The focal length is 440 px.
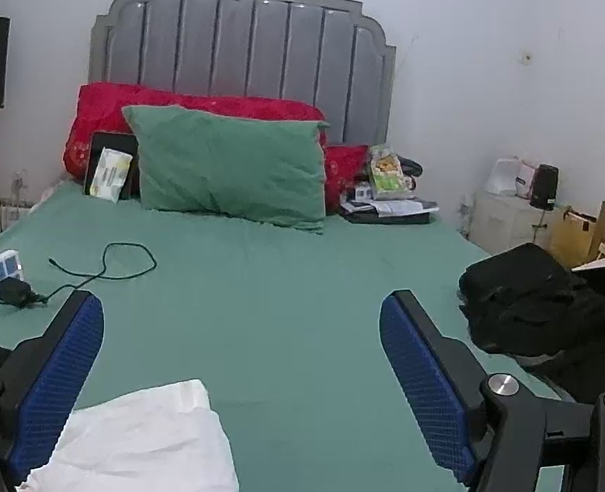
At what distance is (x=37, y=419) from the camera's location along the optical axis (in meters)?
0.082

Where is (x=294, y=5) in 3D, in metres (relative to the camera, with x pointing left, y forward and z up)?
(0.011, 1.789, 1.090)

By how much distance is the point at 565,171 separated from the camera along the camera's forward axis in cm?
213.6

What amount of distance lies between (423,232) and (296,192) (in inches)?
19.14

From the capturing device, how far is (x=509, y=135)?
234.2 centimetres

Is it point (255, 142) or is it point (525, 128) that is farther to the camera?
point (525, 128)

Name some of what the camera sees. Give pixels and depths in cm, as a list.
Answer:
- green pillow (233,167): 135.9 cm
- bed (269,281): 102.5 cm
- grey headboard (247,33): 179.6 cm
- folded white garment (141,458): 42.6 cm

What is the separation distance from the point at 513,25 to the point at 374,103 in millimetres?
1078

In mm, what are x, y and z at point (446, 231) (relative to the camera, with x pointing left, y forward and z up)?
(-534, 1564, 39)

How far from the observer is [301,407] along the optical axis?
0.632 metres

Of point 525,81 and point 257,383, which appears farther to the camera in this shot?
point 525,81

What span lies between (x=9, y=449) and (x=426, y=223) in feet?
5.396

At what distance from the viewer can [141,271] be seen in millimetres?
959

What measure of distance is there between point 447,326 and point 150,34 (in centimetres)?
168.7

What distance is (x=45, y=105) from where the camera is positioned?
171.9 cm

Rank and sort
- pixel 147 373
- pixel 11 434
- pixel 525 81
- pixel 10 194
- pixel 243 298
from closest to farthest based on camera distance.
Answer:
pixel 11 434
pixel 147 373
pixel 243 298
pixel 10 194
pixel 525 81

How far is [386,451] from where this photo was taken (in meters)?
0.558

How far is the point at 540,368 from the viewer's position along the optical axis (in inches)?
28.65
